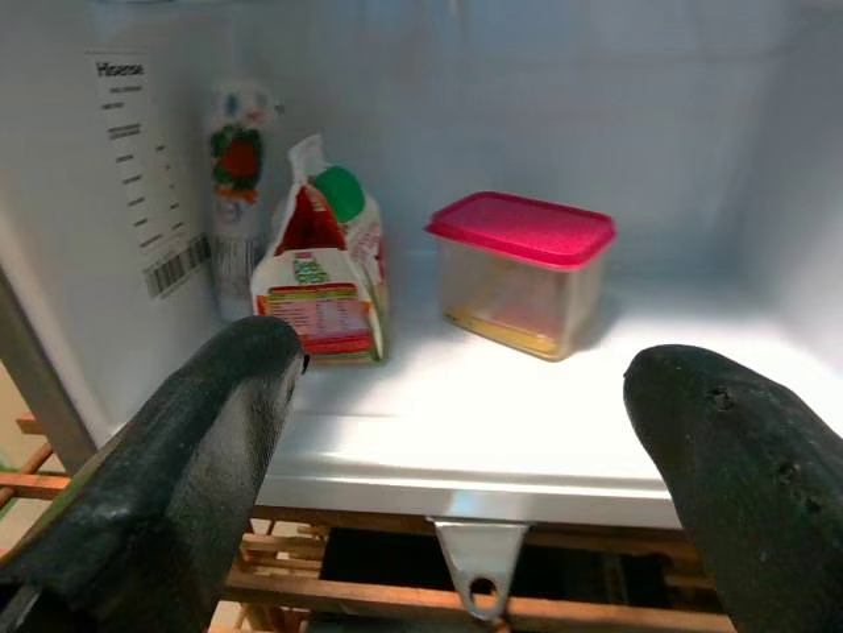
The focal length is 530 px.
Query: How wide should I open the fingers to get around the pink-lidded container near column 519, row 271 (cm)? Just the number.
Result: 9.1
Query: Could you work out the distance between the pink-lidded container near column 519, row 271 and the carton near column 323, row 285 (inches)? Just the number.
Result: 4.0
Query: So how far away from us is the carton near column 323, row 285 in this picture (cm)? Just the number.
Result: 27.8
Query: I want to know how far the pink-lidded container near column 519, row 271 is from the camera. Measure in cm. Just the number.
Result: 27.6
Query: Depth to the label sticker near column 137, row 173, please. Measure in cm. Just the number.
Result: 26.0
